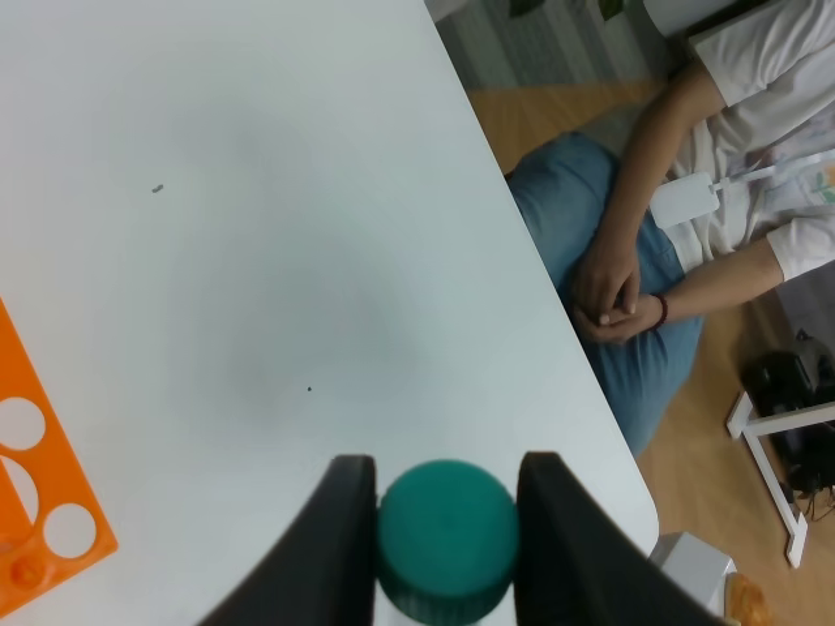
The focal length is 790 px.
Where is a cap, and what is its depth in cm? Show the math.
Position in the image: (446, 535)
Edge pixels: (377, 543), (518, 543)
Span in the image = 518 - 377 = 141 px
Actual span ≈ 1.9 cm
Depth = focal length * actual span / span in the image = 790 * 1.9 / 141 = 10.6 cm
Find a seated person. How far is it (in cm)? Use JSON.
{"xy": [652, 261], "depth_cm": 108.7}
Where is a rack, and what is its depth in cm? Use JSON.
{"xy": [39, 523], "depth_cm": 22.5}
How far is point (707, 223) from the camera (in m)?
1.11
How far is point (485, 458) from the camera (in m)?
0.48
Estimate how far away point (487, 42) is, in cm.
179.2
